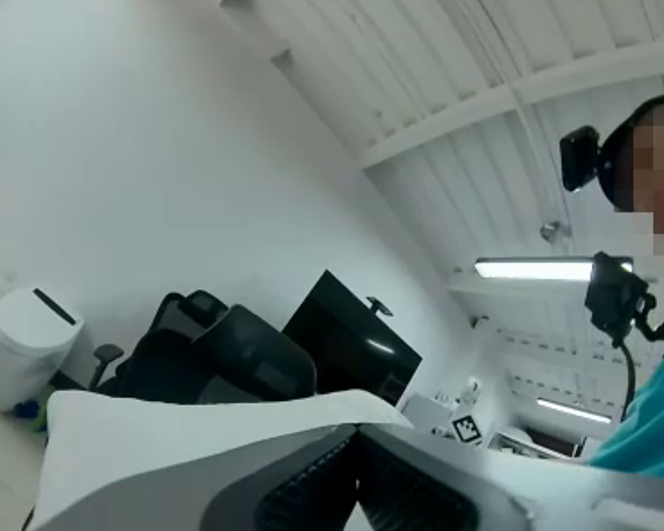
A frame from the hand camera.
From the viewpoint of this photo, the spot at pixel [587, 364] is two hundred twenty-eight centimetres away.
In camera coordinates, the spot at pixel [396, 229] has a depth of two hundred fifty-eight centimetres.
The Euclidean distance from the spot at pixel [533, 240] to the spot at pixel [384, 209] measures one hundred thirty-four centimetres.
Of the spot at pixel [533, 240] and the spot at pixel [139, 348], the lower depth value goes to the spot at pixel [139, 348].
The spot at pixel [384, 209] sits two hundred fifty-one centimetres from the camera.
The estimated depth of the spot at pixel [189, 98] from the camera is one hundred sixty-six centimetres.
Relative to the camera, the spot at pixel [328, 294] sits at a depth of one hundred seventy-two centimetres.
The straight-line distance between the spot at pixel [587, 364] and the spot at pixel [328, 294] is three hundred twenty-five centimetres.
